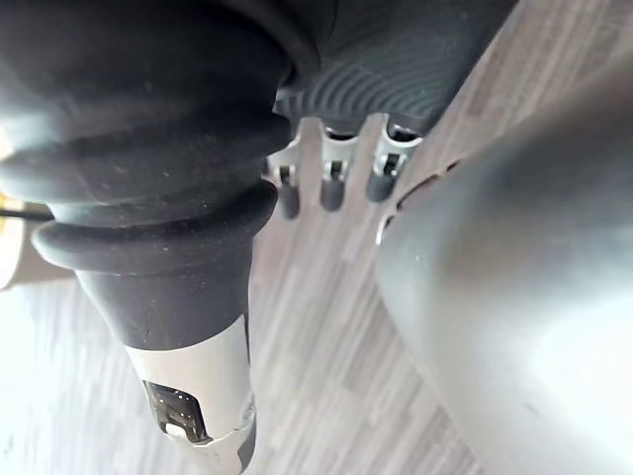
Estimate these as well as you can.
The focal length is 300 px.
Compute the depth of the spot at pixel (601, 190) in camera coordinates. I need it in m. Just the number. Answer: 0.082
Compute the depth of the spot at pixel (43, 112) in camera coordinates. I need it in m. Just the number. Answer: 0.062
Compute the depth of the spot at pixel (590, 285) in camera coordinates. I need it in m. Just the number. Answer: 0.079
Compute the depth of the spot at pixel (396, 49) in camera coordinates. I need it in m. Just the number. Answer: 0.093
